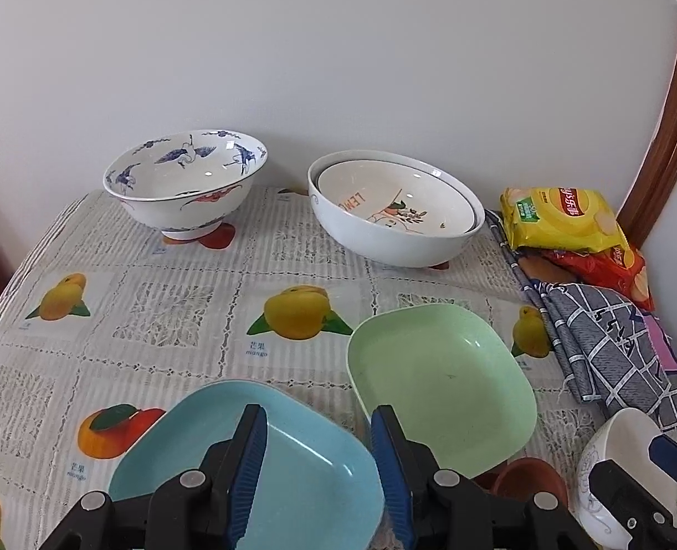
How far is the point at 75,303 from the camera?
26.0 cm

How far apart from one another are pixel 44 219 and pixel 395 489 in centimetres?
65.5

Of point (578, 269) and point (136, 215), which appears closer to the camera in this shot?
point (136, 215)

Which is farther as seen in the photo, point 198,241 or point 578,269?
point 578,269

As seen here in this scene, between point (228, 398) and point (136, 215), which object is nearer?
point (228, 398)

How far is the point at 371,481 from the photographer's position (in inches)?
6.54

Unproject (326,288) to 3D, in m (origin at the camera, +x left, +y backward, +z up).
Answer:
(0.011, -0.314, -0.012)

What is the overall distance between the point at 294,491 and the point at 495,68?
524mm

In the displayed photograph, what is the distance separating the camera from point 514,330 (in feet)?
1.04

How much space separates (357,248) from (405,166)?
17.4cm

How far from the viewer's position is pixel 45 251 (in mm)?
308

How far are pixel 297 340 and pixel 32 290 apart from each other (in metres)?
0.30

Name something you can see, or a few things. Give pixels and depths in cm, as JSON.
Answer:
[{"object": "blue square plate", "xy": [313, 541], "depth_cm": 15.2}]

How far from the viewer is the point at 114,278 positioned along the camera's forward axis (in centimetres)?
29.1

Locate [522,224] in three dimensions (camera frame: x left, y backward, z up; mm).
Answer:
(-232, -387, 71)

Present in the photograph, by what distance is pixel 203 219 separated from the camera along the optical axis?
0.31 meters

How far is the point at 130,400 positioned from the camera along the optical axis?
0.675ft

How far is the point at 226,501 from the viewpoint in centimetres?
6.3
